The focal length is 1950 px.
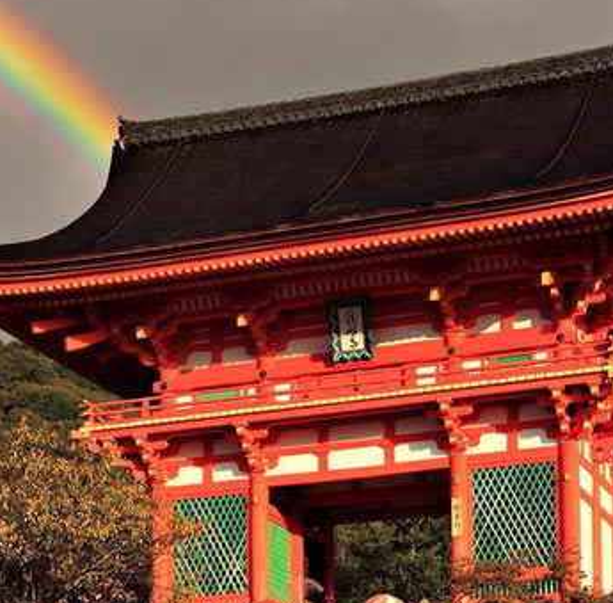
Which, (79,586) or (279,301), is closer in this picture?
(79,586)

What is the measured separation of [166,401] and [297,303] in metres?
3.25

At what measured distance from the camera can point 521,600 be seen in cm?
3075

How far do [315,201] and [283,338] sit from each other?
2.78 meters

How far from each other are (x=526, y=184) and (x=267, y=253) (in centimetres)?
493

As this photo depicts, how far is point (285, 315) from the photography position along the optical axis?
38424mm

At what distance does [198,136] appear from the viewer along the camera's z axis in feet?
143

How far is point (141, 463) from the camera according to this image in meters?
38.1

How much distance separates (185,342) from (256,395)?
2.46 meters

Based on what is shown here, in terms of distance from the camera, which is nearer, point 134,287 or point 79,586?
point 79,586

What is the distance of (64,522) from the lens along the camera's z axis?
97.4ft

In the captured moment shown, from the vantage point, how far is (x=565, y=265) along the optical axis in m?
36.1

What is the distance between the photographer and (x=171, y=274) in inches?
1446

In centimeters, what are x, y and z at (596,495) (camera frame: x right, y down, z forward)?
(554, 371, 3771)

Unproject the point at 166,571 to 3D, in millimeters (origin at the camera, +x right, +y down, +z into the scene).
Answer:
(-2443, 4697, 33929)

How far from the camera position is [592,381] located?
114 feet

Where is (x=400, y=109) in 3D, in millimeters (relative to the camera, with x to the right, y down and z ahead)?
(2025, -4127, 41874)

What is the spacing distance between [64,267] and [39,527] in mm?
8641

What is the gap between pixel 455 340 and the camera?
37117 mm

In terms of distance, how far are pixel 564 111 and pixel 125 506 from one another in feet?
45.7
